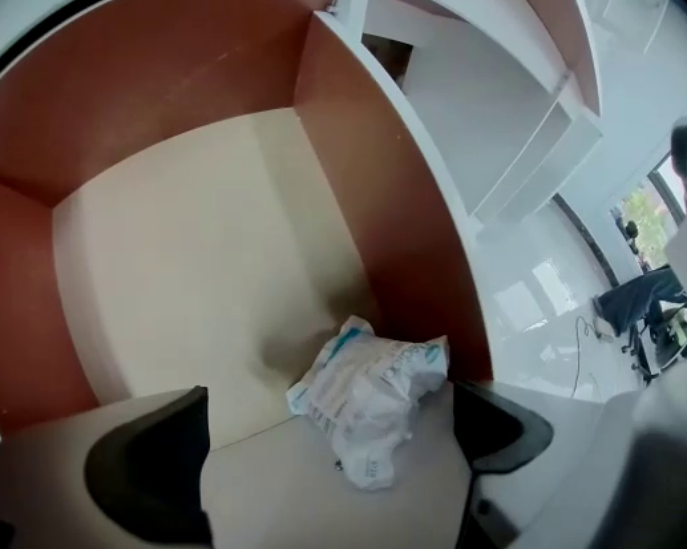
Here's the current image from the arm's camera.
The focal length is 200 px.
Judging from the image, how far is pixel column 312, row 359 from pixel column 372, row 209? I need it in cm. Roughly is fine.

about 12cm

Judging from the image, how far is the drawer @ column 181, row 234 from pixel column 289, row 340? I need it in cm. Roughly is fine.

about 12cm

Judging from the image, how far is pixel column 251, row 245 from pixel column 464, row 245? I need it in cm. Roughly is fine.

about 14cm

